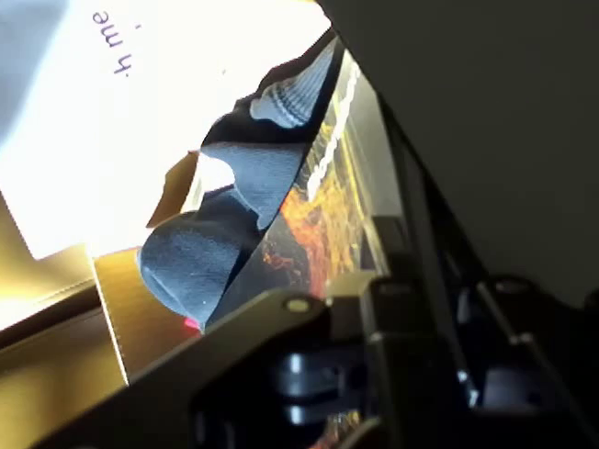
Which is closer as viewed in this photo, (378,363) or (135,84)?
(378,363)

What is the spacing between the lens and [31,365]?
0.501m

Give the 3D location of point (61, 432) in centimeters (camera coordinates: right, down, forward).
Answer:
(-3.2, 2.8, 9.2)

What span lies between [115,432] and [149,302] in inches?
15.82

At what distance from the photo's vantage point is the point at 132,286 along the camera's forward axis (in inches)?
19.22

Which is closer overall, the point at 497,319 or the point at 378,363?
the point at 378,363

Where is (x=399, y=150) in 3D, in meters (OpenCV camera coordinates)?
(0.026, -0.019, 0.174)

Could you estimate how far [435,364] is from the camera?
9.9 cm

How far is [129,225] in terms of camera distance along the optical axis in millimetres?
529

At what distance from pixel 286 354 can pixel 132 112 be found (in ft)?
1.546

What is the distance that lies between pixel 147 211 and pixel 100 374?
5.01 inches

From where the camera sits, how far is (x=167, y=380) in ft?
0.332

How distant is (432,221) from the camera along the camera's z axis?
16.0cm

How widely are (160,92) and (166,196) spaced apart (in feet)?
0.302

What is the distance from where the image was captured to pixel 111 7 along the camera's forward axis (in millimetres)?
579

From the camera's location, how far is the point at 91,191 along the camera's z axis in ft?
1.736

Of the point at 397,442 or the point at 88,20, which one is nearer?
the point at 397,442

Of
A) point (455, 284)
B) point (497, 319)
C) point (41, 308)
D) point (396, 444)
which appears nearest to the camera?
point (396, 444)

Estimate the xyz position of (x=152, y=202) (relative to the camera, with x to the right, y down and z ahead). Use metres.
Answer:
(-0.117, -0.018, 0.533)

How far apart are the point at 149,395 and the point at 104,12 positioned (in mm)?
542

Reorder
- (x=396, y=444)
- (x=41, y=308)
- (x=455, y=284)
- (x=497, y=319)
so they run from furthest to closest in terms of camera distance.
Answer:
(x=41, y=308) > (x=455, y=284) > (x=497, y=319) > (x=396, y=444)

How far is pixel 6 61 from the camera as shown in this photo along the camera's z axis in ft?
1.805

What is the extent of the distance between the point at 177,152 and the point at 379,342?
46.2cm
